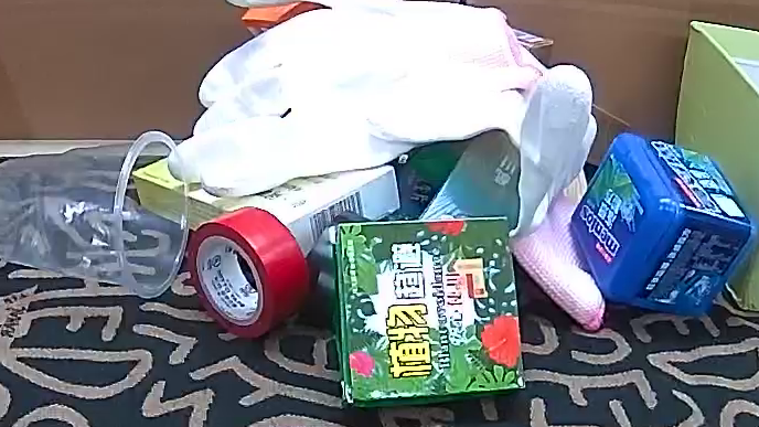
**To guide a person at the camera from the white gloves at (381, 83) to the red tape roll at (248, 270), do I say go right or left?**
Left

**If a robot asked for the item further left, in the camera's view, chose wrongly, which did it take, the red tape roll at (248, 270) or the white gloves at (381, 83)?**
The white gloves

